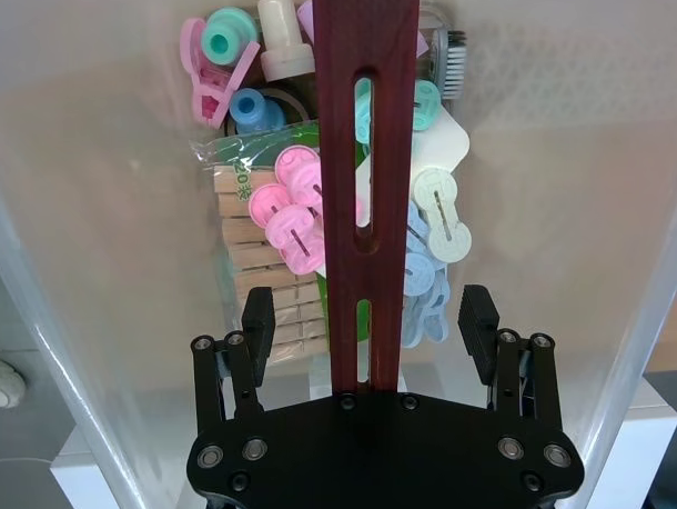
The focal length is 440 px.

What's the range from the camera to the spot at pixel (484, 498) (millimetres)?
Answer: 98 millimetres
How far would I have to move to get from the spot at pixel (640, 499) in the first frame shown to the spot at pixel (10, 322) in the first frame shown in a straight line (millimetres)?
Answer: 1153 millimetres
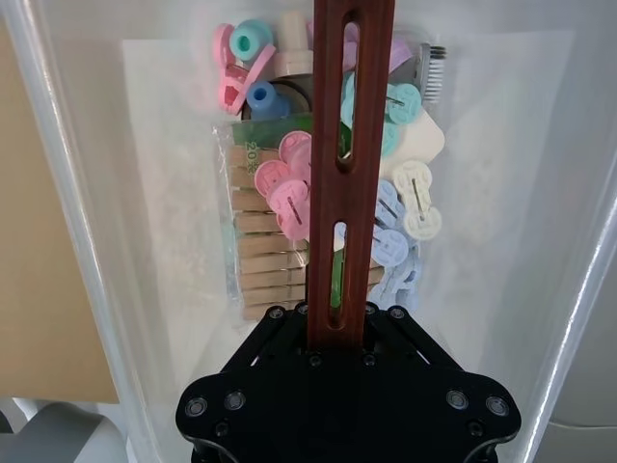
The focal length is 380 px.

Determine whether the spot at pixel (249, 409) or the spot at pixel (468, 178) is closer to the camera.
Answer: the spot at pixel (249, 409)
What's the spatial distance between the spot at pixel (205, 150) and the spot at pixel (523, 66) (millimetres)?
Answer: 226 millimetres
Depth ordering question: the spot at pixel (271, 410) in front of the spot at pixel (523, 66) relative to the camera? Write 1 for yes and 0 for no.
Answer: 1
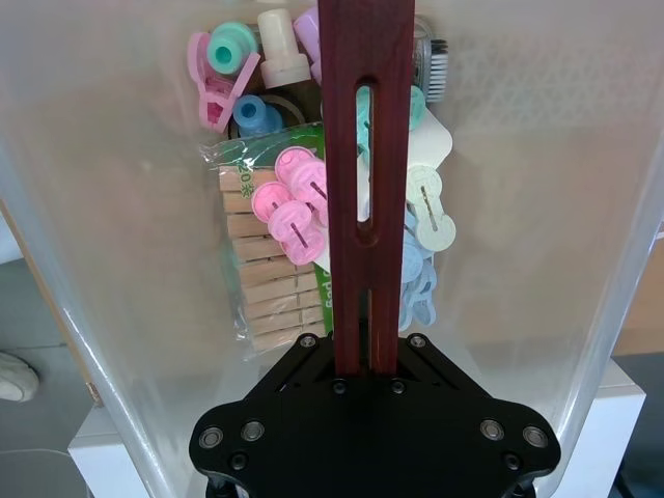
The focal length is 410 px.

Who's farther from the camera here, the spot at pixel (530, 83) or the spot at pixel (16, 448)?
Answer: the spot at pixel (16, 448)
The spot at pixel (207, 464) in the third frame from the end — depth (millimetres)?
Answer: 107 millimetres
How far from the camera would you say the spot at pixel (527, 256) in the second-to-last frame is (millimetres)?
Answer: 315 millimetres
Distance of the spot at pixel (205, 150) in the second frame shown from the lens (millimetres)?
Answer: 277 millimetres
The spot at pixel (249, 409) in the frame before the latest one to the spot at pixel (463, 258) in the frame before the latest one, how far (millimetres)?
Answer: 261 millimetres
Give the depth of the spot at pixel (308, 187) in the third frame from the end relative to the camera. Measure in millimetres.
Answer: 215 millimetres
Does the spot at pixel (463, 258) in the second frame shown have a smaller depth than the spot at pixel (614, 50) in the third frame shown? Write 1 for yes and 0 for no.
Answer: 0
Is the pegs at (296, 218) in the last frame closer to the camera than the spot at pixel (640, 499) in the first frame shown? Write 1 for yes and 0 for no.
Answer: 1
